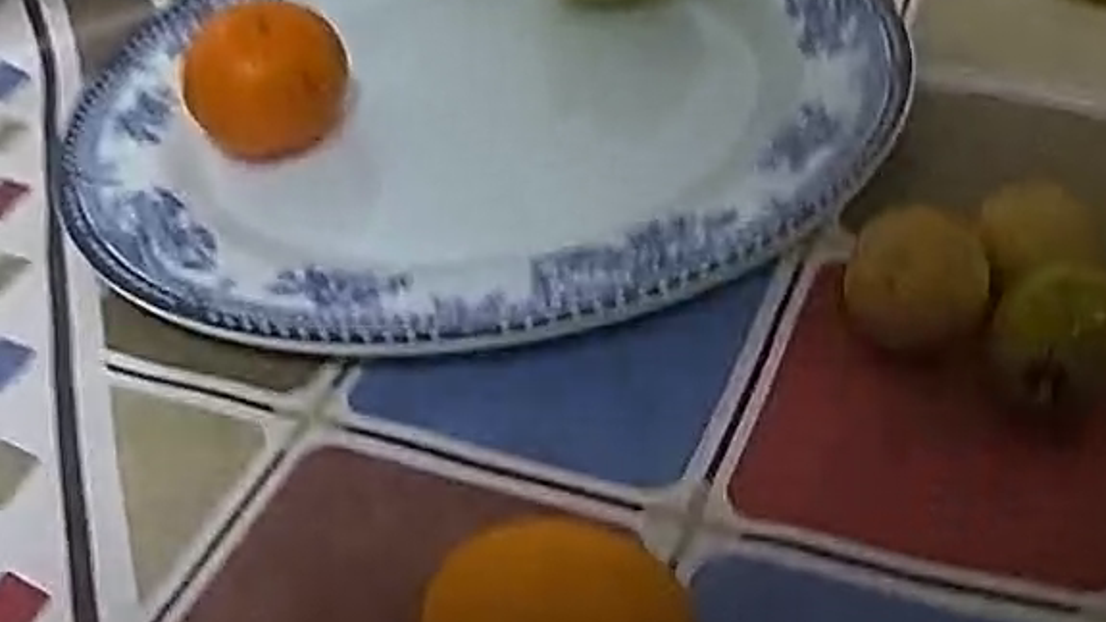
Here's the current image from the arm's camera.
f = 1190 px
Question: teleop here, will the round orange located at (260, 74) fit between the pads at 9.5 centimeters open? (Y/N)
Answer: Y.

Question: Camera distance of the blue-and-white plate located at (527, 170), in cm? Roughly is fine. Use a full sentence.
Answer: From the lens, the blue-and-white plate located at (527, 170) is about 27 centimeters away.

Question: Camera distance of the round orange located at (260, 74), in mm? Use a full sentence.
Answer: The round orange located at (260, 74) has a depth from the camera of 277 millimeters.

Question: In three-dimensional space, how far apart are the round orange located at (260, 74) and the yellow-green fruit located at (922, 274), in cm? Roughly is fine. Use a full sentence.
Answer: In the real scene, the round orange located at (260, 74) and the yellow-green fruit located at (922, 274) are separated by 16 centimeters, point to point.

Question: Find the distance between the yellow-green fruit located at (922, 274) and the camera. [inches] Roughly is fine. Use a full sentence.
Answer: The estimated depth of the yellow-green fruit located at (922, 274) from the camera is 8 inches.

